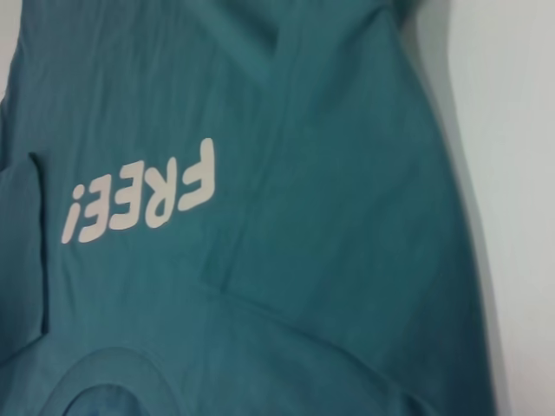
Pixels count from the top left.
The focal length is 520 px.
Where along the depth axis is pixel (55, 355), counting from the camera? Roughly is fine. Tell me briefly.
The camera is separated from pixel (55, 355) by 41cm.
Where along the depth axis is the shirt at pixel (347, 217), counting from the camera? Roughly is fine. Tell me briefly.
The camera is separated from the shirt at pixel (347, 217) by 27cm.
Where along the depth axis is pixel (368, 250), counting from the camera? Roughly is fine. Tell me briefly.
The camera is separated from pixel (368, 250) by 25cm.
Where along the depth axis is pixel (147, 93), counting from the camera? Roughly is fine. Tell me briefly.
The camera is separated from pixel (147, 93) by 43cm.
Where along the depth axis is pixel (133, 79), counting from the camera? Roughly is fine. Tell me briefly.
The camera is separated from pixel (133, 79) by 45cm.
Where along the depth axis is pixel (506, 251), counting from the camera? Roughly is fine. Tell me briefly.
The camera is separated from pixel (506, 251) by 22cm.
